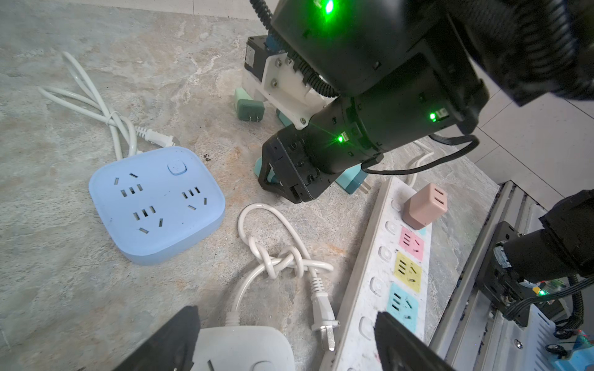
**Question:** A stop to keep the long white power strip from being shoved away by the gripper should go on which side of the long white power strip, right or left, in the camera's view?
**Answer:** right

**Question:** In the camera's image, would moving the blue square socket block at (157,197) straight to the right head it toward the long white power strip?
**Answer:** yes

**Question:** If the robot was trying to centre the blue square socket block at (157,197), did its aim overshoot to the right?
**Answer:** yes

